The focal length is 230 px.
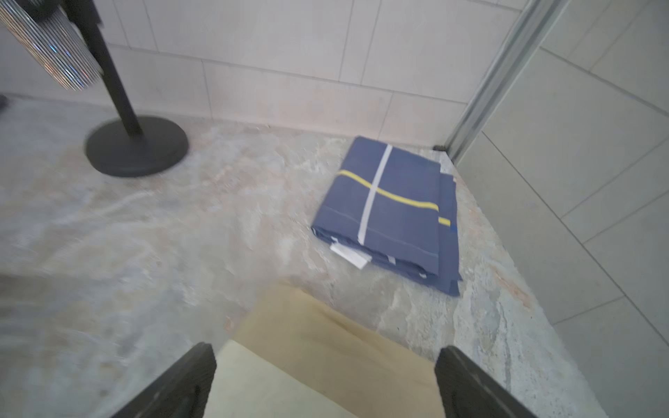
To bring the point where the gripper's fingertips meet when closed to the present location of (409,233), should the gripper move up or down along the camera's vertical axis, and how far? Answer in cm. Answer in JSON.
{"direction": "up", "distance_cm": 3.2}

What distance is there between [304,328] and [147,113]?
411 millimetres

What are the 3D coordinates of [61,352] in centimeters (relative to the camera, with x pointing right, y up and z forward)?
(-19.9, -9.5, 17.6)

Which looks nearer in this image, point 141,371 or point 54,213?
point 141,371

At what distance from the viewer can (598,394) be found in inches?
8.86

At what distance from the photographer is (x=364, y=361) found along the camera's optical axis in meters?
0.20

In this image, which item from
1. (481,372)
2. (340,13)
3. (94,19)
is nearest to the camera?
(481,372)

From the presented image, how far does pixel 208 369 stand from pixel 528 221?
407mm

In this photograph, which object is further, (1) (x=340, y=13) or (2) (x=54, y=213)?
(1) (x=340, y=13)

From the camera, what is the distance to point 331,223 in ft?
0.91

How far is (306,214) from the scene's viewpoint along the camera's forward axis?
0.30 metres

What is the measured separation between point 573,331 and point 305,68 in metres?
0.47

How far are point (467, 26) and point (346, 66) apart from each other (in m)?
0.18

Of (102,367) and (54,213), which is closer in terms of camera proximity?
(102,367)

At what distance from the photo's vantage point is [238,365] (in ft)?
0.61

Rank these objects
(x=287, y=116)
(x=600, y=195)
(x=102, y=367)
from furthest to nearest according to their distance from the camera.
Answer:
1. (x=287, y=116)
2. (x=600, y=195)
3. (x=102, y=367)

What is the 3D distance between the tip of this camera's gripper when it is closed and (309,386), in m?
0.12

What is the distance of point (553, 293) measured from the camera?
0.931 ft

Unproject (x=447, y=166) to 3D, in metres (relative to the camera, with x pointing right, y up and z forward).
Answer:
(0.222, 0.087, 0.429)

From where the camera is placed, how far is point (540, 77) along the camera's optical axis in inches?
12.76

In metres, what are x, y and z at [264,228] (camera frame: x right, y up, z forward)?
(-0.073, -0.012, 0.275)

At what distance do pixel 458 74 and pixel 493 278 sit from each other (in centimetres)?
30.8

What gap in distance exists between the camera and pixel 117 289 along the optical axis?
0.21m

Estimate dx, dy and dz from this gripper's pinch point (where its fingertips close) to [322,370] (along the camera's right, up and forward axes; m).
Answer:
(-0.004, -0.066, 0.098)

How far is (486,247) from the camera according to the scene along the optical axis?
0.32 meters

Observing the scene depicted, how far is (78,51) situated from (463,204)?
0.49 meters

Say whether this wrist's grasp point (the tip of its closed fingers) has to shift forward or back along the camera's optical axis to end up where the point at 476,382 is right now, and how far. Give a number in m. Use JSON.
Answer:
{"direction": "back", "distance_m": 0.024}
